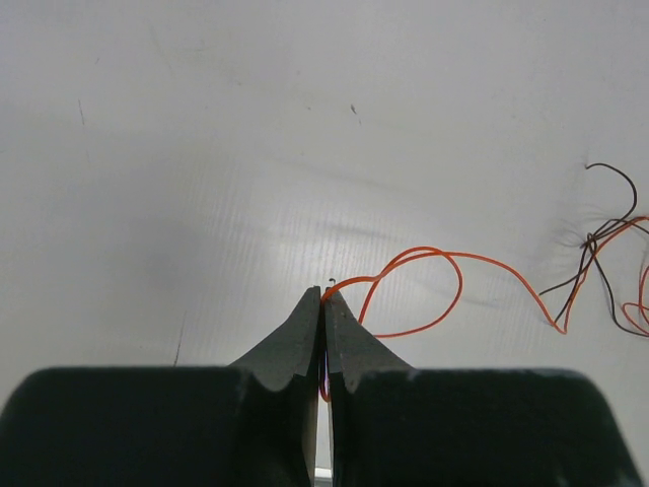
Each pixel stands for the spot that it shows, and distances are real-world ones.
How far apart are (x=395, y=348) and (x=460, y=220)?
0.114 metres

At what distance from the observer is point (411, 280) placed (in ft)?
1.012

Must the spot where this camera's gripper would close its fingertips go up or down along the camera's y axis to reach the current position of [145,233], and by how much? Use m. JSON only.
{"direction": "up", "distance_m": 0.031}

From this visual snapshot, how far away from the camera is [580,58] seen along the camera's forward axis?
0.322 metres

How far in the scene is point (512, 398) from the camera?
3.0 cm

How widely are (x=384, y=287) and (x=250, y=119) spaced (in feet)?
0.523

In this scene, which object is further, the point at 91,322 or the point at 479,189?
the point at 479,189

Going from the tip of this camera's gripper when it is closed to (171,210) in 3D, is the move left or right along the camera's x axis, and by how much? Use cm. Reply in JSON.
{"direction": "left", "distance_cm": 9.5}

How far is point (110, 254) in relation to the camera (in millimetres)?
272

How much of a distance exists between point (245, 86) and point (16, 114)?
0.485ft

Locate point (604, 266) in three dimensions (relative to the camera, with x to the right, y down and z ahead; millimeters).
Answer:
(262, 11, 339)

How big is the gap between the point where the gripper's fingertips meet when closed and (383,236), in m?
0.165

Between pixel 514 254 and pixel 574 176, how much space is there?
0.088 metres

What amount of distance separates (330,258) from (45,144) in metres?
0.206

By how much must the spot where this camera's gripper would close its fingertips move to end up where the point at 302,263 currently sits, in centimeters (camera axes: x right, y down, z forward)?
(-0.5, -1.0, 14.4)

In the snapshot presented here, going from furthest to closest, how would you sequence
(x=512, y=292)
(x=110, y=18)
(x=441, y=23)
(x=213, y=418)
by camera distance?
(x=512, y=292) > (x=441, y=23) > (x=110, y=18) > (x=213, y=418)

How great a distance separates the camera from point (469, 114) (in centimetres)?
30.7

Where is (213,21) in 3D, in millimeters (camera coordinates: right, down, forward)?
(-67, -161, 272)

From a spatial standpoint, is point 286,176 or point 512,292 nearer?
point 286,176

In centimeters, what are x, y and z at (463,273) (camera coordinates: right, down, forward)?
(12.3, 1.6, 31.5)

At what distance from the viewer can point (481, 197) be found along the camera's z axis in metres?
0.313

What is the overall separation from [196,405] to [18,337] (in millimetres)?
307

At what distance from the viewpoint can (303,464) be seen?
65mm

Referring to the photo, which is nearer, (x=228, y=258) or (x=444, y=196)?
(x=228, y=258)

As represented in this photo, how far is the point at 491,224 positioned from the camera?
1.039ft

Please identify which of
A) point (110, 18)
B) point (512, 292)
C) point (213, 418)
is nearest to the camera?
point (213, 418)

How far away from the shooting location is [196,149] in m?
0.275
